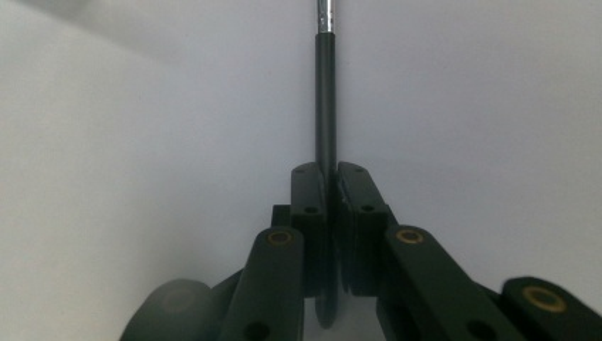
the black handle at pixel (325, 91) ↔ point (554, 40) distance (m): 0.086
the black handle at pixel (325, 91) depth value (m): 0.112
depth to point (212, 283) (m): 0.110
